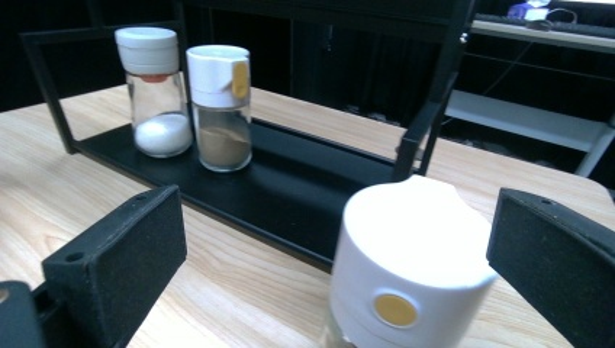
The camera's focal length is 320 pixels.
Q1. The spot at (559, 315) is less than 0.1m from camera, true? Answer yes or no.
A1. Yes

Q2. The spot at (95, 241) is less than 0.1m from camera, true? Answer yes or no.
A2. Yes

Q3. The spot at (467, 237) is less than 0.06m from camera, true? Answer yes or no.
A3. No

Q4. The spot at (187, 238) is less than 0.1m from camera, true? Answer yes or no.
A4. No

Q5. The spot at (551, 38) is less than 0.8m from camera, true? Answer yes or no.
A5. No

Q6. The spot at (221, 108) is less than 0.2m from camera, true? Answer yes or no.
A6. No

